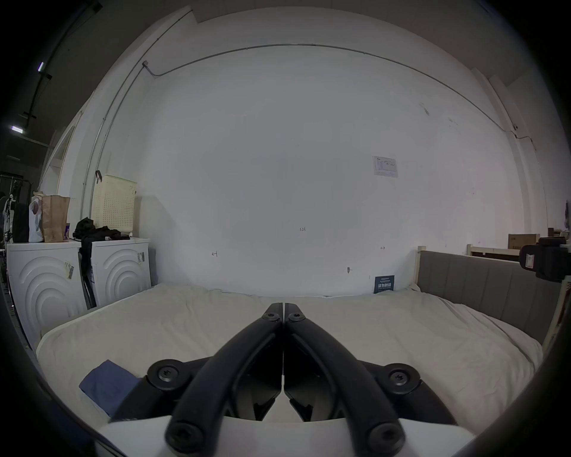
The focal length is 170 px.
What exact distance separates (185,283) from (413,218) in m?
1.91

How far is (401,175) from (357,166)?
0.39 m

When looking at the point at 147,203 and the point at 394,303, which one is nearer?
the point at 394,303

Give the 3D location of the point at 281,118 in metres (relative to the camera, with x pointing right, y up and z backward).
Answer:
(-0.036, 0.886, -1.172)

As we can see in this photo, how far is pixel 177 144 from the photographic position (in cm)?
122.3

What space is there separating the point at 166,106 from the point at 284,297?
228.1 cm

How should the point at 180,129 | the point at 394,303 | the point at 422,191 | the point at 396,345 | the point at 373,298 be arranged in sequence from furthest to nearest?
the point at 180,129 → the point at 422,191 → the point at 373,298 → the point at 394,303 → the point at 396,345

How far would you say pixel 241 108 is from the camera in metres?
1.19

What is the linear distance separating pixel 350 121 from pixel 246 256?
1338 millimetres

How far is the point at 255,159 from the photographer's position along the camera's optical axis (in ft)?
3.86

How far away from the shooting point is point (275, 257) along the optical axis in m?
1.15

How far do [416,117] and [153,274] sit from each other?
9.594 feet

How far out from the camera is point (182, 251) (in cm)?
119.5

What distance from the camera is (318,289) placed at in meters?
1.13

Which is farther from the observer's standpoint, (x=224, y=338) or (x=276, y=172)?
(x=276, y=172)

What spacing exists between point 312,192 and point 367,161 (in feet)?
1.67

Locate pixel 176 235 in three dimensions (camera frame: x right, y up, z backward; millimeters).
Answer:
(-897, -47, -1203)

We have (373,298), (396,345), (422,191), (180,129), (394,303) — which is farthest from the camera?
(180,129)

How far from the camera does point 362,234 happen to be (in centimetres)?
112.8

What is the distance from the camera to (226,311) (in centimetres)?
78.0

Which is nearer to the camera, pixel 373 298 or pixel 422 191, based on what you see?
pixel 373 298

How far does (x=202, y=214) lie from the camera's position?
1191 mm

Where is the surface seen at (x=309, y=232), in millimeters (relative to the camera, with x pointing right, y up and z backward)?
(162, -19, -1148)
